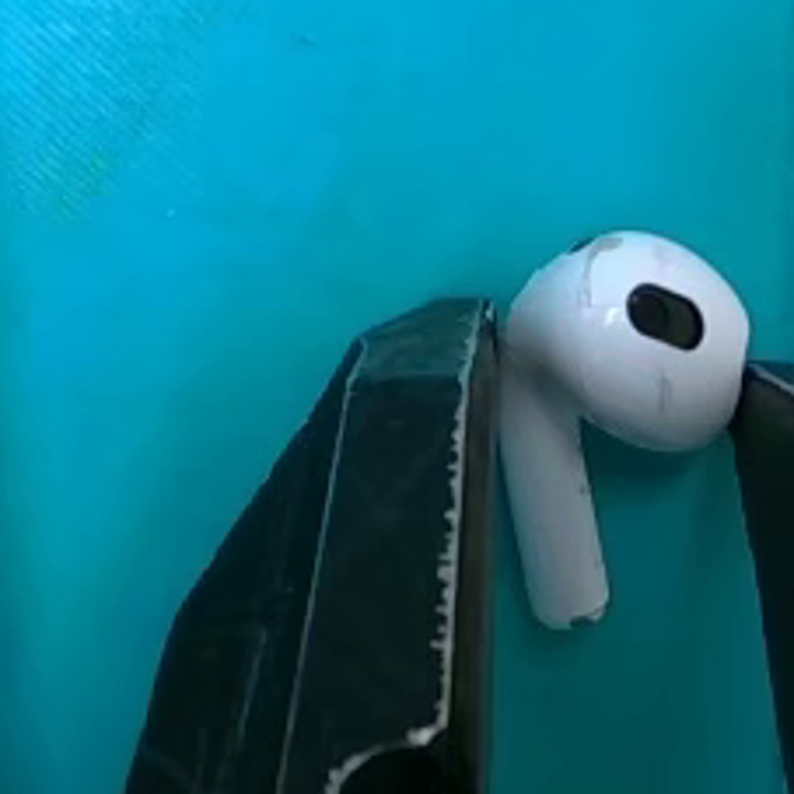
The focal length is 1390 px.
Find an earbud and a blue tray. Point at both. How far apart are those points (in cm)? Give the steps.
Earbud: pixel (617, 365), depth ≈ 9.1 cm
Blue tray: pixel (50, 173), depth ≈ 10.0 cm
Gap in the image plane ≈ 4.3 cm
Depth gap = 10.0 - 9.1 = 0.9 cm
Distance = sqrt(gap in the image plane^2 + depth gap^2) = sqrt(4.3^2 + 0.9^2) = 4.4 cm
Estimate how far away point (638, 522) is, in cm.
11.1
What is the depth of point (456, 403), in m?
0.077
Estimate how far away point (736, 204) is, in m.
0.108
